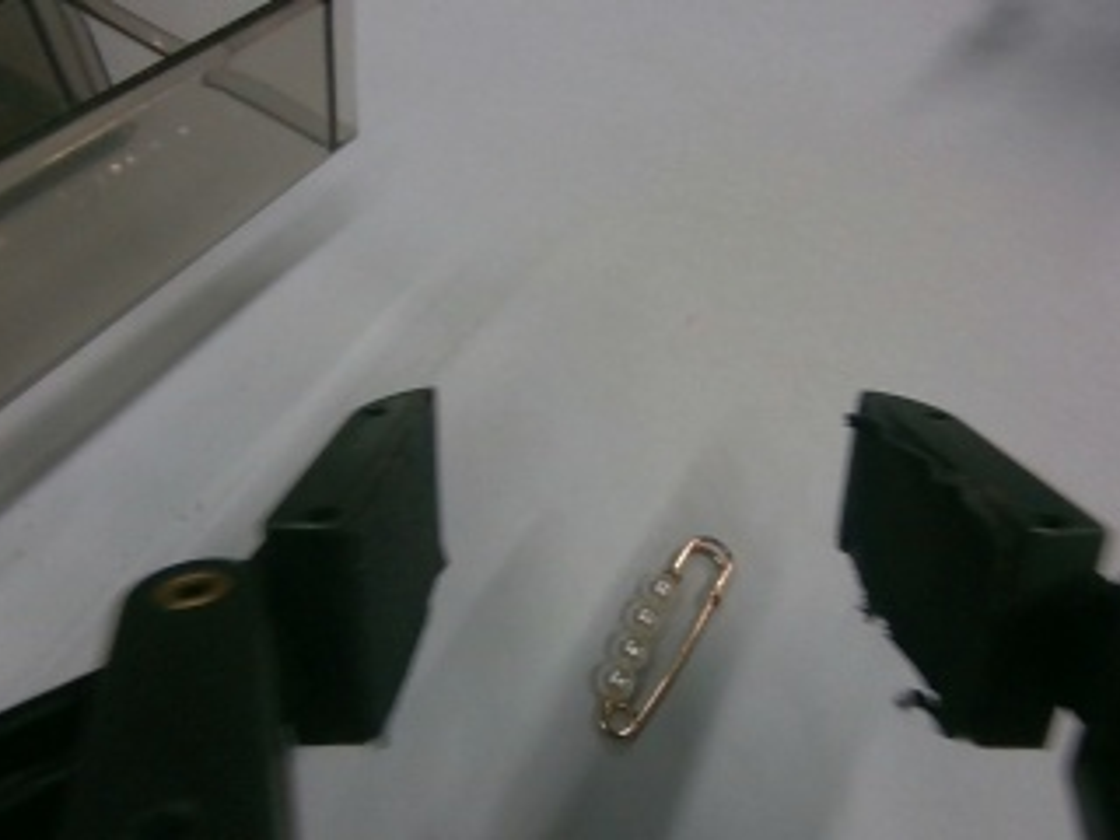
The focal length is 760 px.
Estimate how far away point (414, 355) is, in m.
0.15
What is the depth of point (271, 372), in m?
0.14
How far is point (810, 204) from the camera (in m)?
0.20
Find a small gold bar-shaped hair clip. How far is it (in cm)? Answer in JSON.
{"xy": [631, 691], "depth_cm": 11.9}
